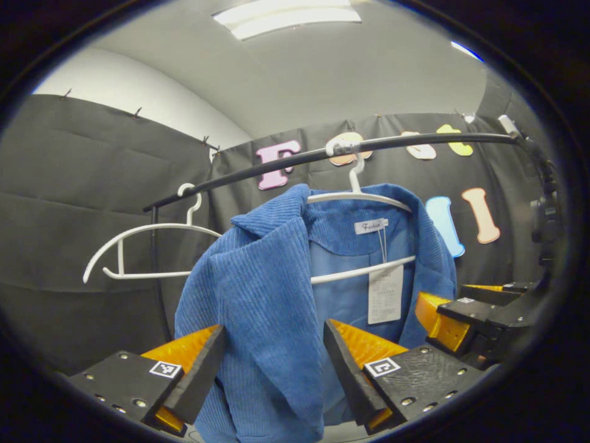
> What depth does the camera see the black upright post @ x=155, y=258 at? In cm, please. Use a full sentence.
From the lens, the black upright post @ x=155, y=258 is about 37.0 cm away.
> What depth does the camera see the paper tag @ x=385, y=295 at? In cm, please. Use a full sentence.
From the lens, the paper tag @ x=385, y=295 is about 23.2 cm away.
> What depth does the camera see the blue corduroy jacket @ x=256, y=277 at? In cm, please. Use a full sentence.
From the lens, the blue corduroy jacket @ x=256, y=277 is about 13.6 cm away.
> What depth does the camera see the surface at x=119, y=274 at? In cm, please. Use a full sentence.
From the lens, the surface at x=119, y=274 is about 18.0 cm away.
